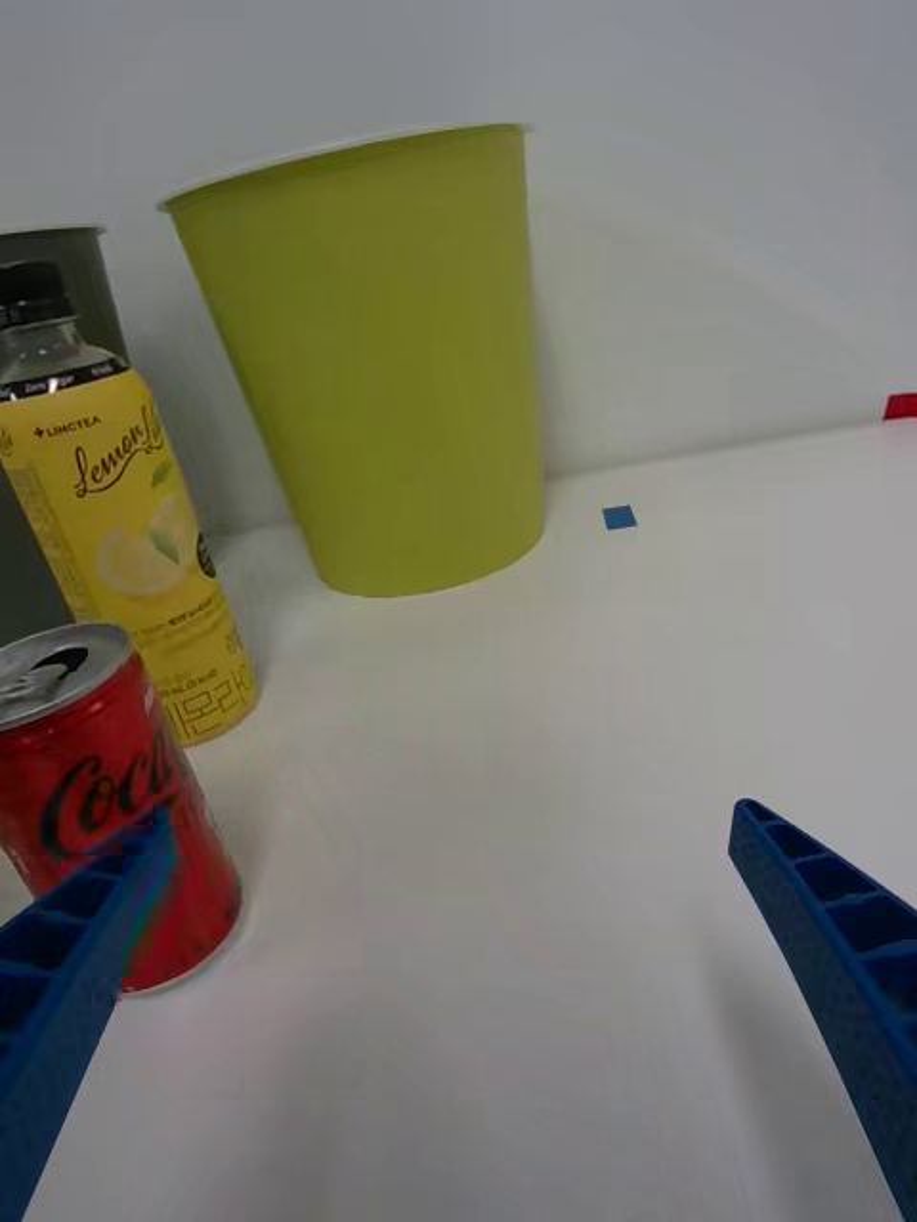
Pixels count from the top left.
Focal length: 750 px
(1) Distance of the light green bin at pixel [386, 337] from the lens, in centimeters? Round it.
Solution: About 37 centimeters from the camera.
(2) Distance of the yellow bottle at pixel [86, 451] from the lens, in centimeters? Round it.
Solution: About 28 centimeters from the camera.
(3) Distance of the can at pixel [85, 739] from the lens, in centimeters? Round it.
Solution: About 19 centimeters from the camera.
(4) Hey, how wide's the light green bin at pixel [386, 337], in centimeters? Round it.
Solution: I'd put it at 17 centimeters.
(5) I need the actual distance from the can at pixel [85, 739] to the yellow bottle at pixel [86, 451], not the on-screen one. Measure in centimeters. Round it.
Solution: I get 14 centimeters.
